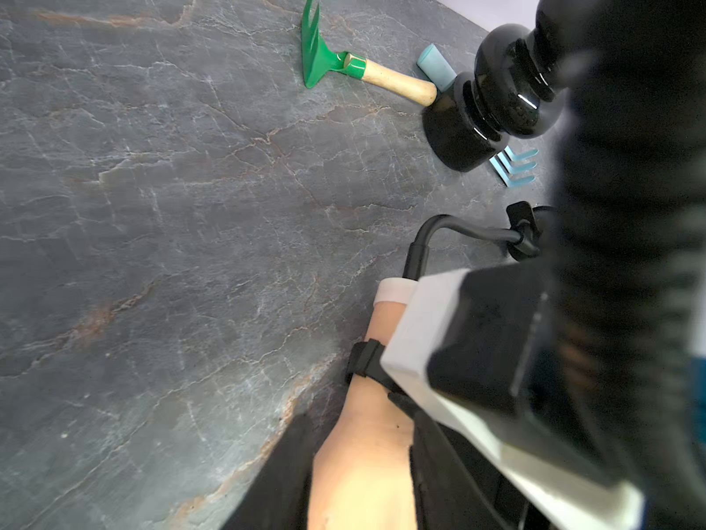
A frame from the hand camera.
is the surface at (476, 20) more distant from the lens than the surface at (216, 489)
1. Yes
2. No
1. Yes
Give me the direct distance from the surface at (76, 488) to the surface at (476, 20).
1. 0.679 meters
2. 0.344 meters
1. 0.679 meters
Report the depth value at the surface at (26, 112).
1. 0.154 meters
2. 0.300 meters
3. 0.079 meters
1. 0.154 meters
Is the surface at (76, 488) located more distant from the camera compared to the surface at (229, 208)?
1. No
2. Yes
1. No
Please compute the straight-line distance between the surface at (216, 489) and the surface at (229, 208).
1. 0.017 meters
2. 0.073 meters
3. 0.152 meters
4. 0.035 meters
3. 0.152 meters
